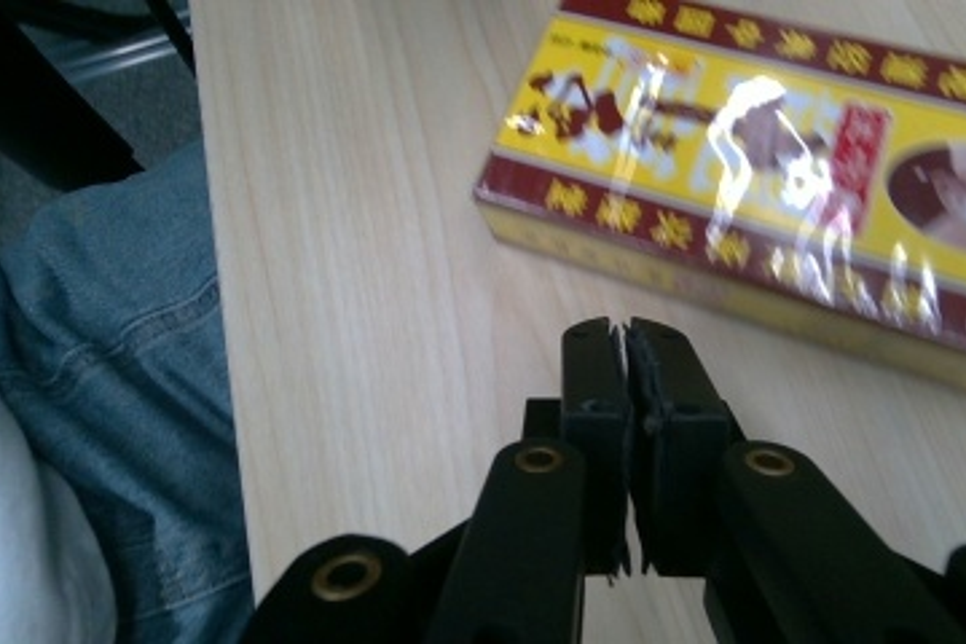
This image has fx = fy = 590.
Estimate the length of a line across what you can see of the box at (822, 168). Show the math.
Physical size ≈ 6.3 cm
Edges: (786, 331), (852, 38)
Size in the image = sqrt((852 - 786)^2 + (331 - 38)^2) = 300 px
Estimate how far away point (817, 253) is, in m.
0.109
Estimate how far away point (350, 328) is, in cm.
14.2
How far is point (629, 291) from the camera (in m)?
0.136
